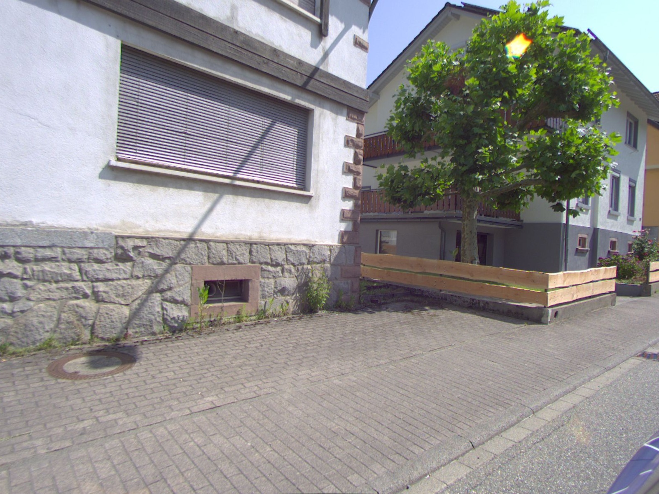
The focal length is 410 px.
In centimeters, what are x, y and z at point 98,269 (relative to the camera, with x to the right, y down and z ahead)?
(-256, 24, 453)

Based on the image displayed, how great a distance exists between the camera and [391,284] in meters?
9.15

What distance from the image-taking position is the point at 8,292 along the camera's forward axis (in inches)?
156

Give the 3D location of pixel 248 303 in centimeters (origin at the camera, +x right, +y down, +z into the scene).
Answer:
(-118, 78, 590)

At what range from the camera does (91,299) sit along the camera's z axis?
14.7 ft

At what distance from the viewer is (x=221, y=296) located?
18.7 feet

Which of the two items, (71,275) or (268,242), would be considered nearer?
(71,275)

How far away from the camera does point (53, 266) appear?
427 cm

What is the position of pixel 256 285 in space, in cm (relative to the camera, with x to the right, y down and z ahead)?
(-108, 55, 604)

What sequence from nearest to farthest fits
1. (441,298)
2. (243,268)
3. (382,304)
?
1. (243,268)
2. (382,304)
3. (441,298)

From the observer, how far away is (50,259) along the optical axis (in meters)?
4.22

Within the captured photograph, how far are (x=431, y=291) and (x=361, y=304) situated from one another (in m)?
1.84

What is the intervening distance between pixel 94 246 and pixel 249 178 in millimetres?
2316

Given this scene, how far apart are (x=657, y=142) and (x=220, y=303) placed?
27925 mm

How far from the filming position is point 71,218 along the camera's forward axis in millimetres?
4383

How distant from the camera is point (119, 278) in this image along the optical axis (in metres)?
4.68

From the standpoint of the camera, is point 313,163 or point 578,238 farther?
point 578,238

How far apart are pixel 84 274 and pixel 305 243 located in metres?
3.20

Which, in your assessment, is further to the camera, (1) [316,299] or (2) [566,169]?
(2) [566,169]

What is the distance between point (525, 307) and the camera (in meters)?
7.32

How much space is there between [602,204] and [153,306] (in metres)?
16.3

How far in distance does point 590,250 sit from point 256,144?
13940mm

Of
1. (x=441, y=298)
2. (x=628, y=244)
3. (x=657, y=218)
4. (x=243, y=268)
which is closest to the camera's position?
(x=243, y=268)
